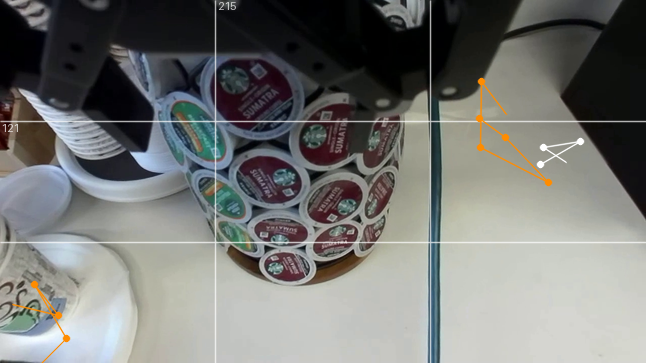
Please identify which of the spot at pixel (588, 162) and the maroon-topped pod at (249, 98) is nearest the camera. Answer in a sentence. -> I'd say the maroon-topped pod at (249, 98).
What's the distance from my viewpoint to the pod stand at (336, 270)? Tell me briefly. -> Roughly 362 mm from the viewpoint.
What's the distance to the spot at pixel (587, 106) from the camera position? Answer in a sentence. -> It's 481 mm away.
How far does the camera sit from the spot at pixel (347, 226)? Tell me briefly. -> Roughly 305 mm from the viewpoint.
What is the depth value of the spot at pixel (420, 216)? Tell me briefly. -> Around 412 mm.
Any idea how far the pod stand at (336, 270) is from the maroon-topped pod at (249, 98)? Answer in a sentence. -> The distance is about 226 mm.
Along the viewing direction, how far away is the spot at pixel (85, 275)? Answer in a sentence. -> That's 382 mm.
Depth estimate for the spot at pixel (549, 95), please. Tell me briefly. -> Estimated at 527 mm.
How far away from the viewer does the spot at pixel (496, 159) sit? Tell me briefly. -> Somewhere near 461 mm.
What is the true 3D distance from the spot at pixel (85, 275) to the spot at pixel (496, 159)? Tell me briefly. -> roughly 484 mm
